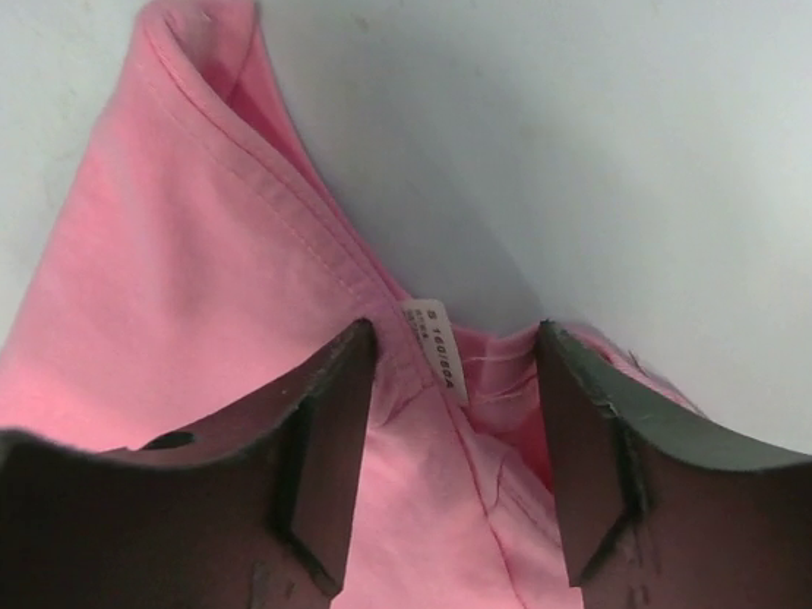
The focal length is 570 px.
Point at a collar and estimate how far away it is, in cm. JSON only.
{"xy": [277, 164], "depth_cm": 13.4}
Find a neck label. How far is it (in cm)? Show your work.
Position in the image: (435, 347)
Edge pixels: (418, 298), (467, 396)
Size in the image = sqrt((467 - 418)^2 + (396 - 298)^2) = 110 px
Physical size ≈ 2.9 cm
Distance = focal length * physical size / size in the image = 570 * 2.9 / 110 = 15.0 cm
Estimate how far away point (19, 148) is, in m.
0.158
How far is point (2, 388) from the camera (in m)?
0.165
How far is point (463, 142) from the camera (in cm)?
13.7
